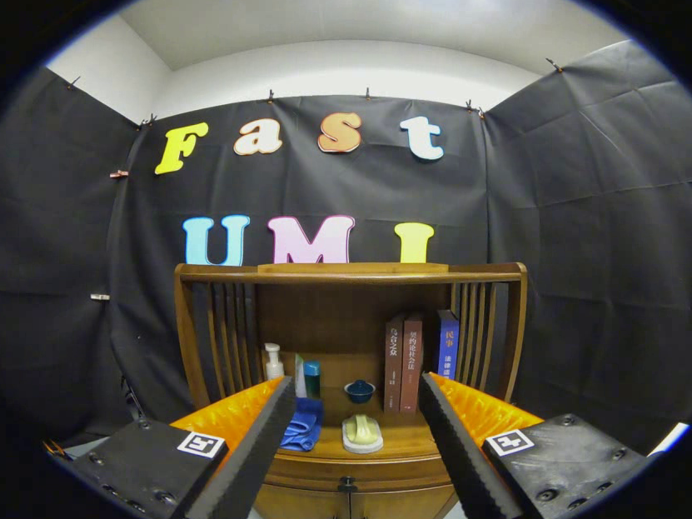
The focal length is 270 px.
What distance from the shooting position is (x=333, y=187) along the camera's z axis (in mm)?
1048

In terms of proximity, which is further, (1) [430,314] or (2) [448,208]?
(2) [448,208]

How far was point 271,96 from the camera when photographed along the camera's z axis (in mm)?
1097

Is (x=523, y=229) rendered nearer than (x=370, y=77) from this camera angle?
Yes

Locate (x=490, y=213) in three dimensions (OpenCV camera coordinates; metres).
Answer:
(0.623, -0.233, 1.047)

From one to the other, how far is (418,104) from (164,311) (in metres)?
1.621

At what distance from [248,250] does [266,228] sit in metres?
0.119

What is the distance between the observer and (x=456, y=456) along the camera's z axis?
67 mm

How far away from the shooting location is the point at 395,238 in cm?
103.1

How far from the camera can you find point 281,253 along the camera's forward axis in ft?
3.363

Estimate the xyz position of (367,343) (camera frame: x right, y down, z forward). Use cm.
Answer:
(5.6, 25.6, 69.2)

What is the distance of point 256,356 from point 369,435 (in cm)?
39.6

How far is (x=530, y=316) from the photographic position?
0.842m

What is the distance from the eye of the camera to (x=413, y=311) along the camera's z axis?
2.177 feet

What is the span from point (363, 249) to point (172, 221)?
84.6 cm

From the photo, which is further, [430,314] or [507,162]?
[507,162]

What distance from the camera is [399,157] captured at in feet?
3.506
